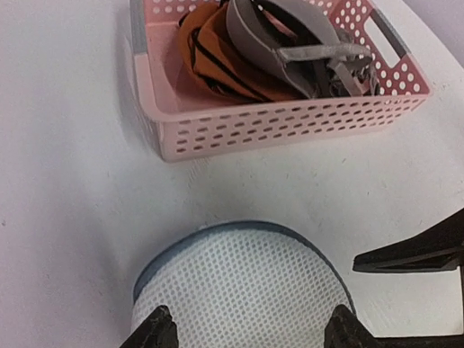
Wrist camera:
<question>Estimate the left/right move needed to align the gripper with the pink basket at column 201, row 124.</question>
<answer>3.7 cm to the left, more or less.</answer>
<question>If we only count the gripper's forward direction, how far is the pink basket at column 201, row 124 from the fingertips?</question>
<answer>Approx. 14.8 cm.</answer>
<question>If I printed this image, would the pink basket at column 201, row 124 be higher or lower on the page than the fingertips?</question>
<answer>In the image, the pink basket at column 201, row 124 appears higher than the fingertips.</answer>
